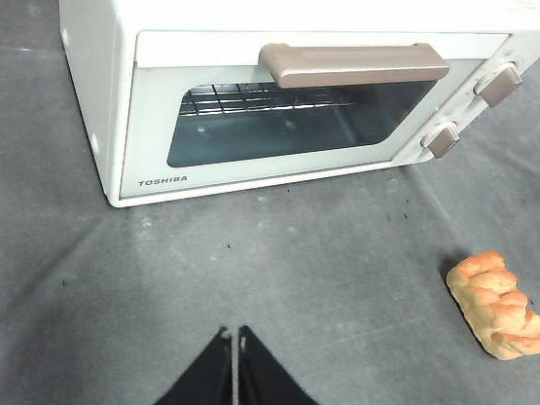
aim check on the beige handle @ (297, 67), tolerance 40 mm
(A) No (B) Yes
A
In image terms, is the golden-orange bread left of the end effector?
(A) Yes (B) No
B
how far do I still have to push forward to be even with the beige handle
(A) 39 mm (B) 101 mm (C) 162 mm (D) 63 mm
C
